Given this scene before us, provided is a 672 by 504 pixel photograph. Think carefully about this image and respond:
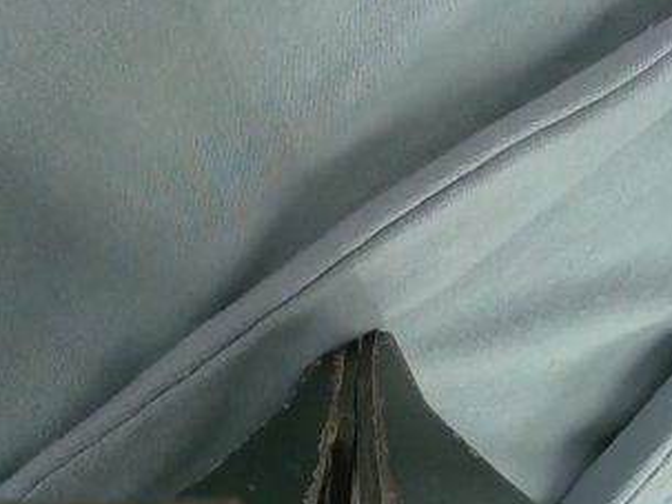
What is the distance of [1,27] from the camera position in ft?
0.352

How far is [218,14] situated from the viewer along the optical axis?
0.400ft

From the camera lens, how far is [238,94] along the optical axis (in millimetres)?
127

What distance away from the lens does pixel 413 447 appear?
94 millimetres

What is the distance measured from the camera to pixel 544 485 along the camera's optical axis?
0.189 meters

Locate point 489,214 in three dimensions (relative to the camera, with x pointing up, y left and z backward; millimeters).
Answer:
(7, -28, -156)

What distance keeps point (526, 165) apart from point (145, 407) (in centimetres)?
7.8

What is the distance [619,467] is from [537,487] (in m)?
0.020

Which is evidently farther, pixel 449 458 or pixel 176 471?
pixel 176 471

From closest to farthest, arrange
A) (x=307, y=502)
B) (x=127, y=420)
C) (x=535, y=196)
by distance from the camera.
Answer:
(x=307, y=502)
(x=127, y=420)
(x=535, y=196)

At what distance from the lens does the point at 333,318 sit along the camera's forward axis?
0.144 meters

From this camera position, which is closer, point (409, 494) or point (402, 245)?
point (409, 494)

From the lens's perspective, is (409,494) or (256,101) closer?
(409,494)

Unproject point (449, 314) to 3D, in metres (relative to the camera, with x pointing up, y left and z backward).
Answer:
(-0.011, -0.021, -0.160)

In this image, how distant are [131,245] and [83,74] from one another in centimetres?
2.5

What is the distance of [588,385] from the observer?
0.188 meters

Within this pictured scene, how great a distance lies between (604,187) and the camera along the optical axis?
173mm

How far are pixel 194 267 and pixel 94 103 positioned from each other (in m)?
0.029

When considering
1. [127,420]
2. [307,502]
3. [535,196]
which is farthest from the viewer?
[535,196]

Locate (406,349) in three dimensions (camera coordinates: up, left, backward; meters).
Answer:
(-0.018, -0.013, -0.156)

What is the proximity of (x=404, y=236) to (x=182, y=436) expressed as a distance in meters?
0.048

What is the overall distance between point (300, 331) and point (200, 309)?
0.057 ft

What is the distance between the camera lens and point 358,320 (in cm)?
14.8
